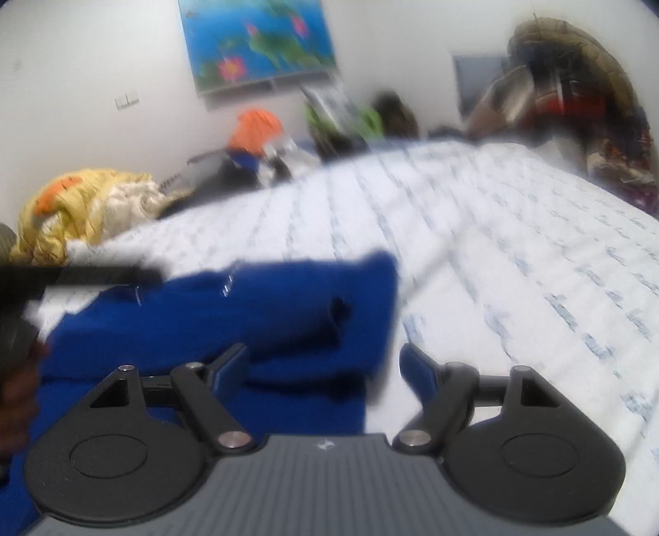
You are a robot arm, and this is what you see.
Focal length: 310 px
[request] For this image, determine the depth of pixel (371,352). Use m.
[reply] 0.200m from the camera.
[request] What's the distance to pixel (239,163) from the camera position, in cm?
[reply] Roughly 109.1cm from the viewpoint.
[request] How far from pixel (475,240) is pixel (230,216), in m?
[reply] 0.471m or so.
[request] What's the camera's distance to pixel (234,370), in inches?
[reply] Somewhere near 4.0in.
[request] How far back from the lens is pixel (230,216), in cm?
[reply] It's roughly 60.8cm from the lens.
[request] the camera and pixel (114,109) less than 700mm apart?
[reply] No
